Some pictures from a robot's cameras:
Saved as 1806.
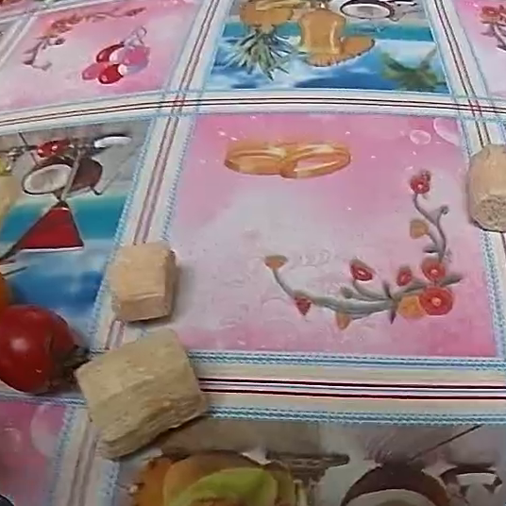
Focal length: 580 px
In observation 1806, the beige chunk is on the left.
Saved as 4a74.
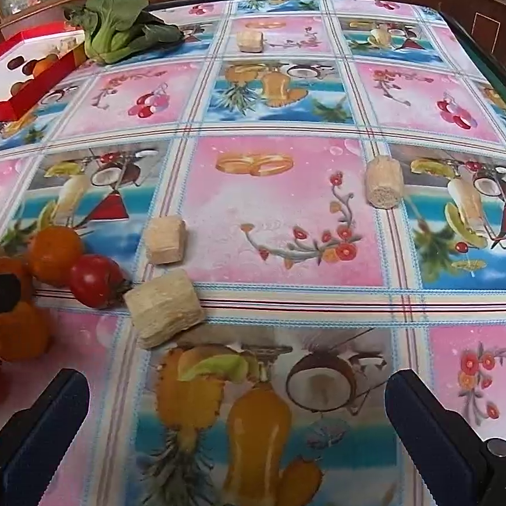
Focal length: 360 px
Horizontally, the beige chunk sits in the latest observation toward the left.
